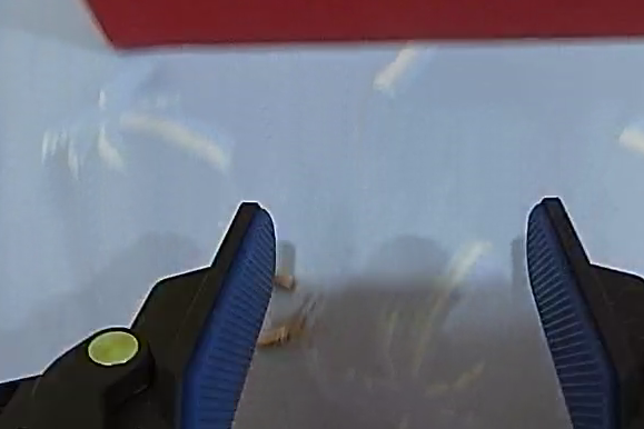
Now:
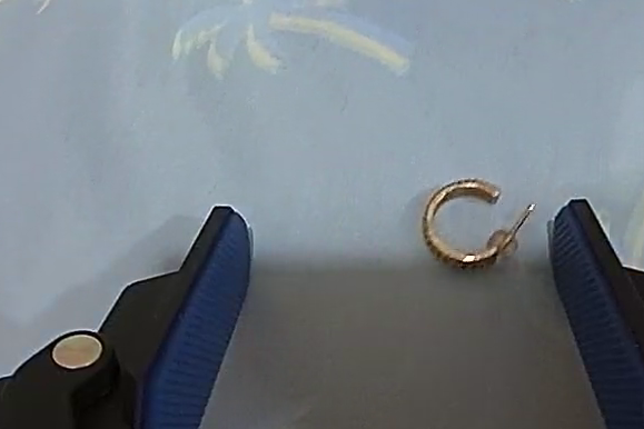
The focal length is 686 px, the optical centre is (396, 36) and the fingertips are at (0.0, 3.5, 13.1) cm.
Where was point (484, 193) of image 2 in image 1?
[281, 283]
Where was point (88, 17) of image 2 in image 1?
out of view
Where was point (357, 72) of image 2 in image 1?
[186, 169]
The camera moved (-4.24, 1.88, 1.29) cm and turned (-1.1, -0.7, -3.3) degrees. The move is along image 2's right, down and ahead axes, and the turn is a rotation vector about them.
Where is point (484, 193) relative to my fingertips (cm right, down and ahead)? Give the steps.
Match in image 1: (281, 283)
Lens distortion: noticeable, but triangulation still works here
Without the rotation = (281, 283) rotated by (1.1, 0.7, 3.3) degrees = (277, 261)
Parallax in x = 277 - 484 = -207 px
Pixels from centre = 277 - 396 = -119 px
Depth = (focal length * move right - pixels from centre * move ahead) / parallax = (686 * (-4.24) - (-119) * 1.29) / (-207) = (-2908.64 - (-153.51)) / (-207) = -2755.13 / (-207) = 13.3 cm
Right of the camera = (x - centre x) * depth / focal length = (484 - 396) * 13.3 / 686 = 1.7 cm
Down from the camera = (y - centre y) * depth / focal length = (193 - 36) * 13.3 / 686 = 3.0 cm
Offset = (right, down, depth) - fingertips = (1.7, 3.0, 13.3) - (0.0, 3.5, 13.1) = (1.7, -0.5, 0.2) cm
Would the fingertips close on that exact spot? yes
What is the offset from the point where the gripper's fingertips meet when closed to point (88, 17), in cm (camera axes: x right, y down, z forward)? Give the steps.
Match in image 1: out of view, so can't triangulate
Depth ~ 16.0 cm
Right of the camera ~ -7.7 cm
Down from the camera ~ -0.5 cm
Offset = (right, down, depth) - fingertips = (-7.7, -0.5, 16.0) - (0.0, 3.5, 13.1) = (-7.7, -4.0, 2.9) cm
Would the fingertips close on that exact spot? no
